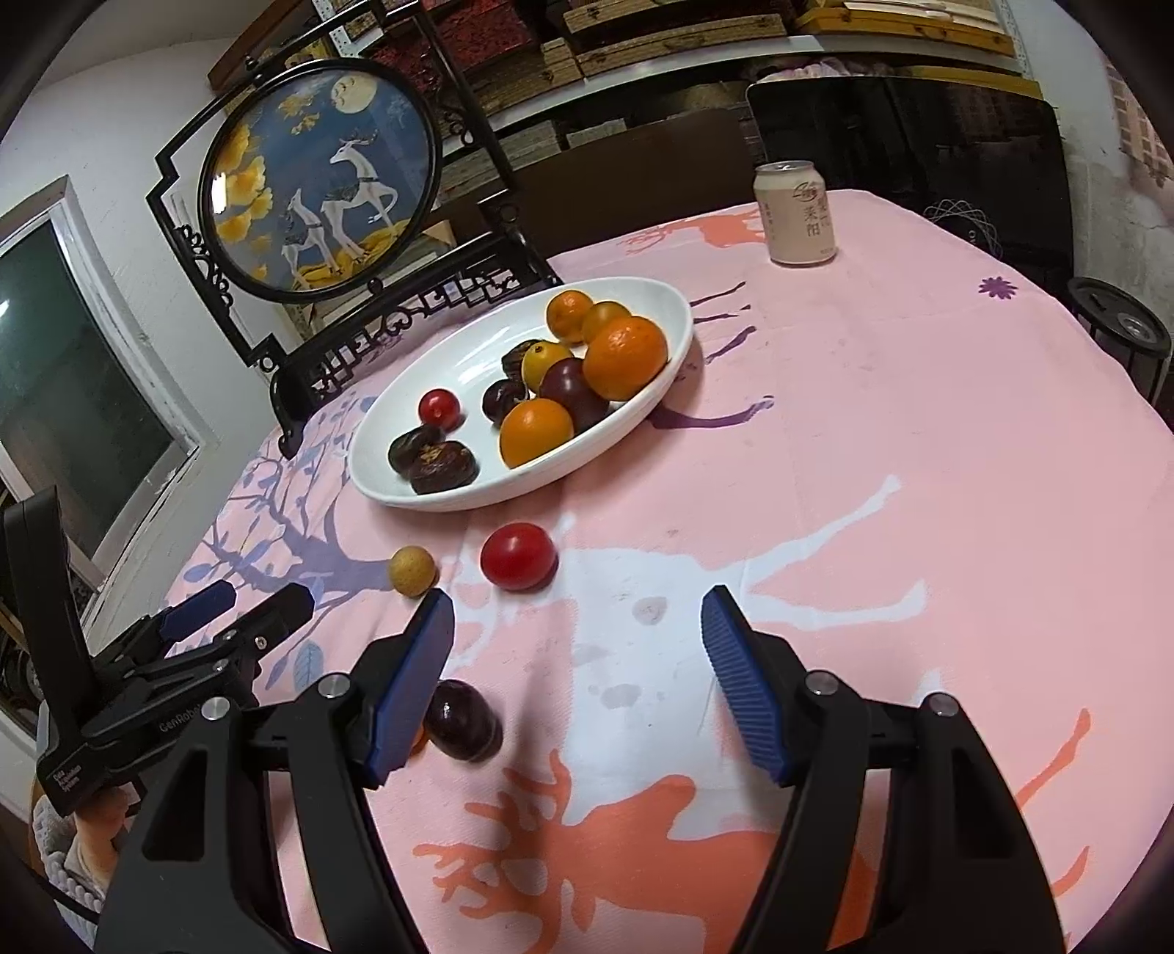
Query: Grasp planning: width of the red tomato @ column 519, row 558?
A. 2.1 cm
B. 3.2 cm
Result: B
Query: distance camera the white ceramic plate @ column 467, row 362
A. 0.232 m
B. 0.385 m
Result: B
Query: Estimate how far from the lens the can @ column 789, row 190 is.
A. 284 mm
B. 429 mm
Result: A
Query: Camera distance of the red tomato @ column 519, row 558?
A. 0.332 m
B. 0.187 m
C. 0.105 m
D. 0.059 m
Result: B
